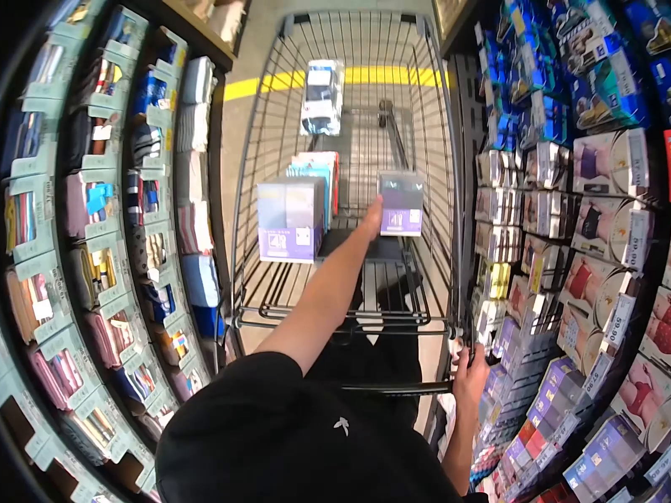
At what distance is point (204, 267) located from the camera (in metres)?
1.163

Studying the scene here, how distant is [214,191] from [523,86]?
1.398 m

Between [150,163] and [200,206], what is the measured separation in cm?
36.9

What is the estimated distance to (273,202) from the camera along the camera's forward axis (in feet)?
1.545

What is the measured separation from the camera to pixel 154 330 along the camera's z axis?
2.634ft

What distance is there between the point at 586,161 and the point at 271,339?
0.697 meters

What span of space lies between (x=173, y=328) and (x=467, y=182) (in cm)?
144.8

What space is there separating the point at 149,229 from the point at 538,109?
1.308 m

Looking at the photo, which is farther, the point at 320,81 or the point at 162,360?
the point at 162,360

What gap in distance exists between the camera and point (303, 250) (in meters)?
0.501

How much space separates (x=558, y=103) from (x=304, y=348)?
88.4cm

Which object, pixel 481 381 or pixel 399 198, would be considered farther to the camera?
pixel 399 198

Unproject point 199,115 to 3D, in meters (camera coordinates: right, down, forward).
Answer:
(-0.686, -0.666, 1.013)

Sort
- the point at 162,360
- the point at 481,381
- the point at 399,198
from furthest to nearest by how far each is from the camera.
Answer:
1. the point at 162,360
2. the point at 399,198
3. the point at 481,381

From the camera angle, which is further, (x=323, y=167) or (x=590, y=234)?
(x=323, y=167)

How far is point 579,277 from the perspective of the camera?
40.0 centimetres

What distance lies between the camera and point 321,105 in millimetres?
695

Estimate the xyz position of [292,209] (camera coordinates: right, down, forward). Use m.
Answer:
(-0.080, -0.079, 0.476)

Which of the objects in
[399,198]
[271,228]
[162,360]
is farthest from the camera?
[162,360]

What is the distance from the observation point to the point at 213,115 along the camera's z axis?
1.132m

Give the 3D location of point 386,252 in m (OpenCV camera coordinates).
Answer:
(0.141, 0.004, 0.712)

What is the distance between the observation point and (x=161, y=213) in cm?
85.2

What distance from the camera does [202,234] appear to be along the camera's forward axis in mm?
1154
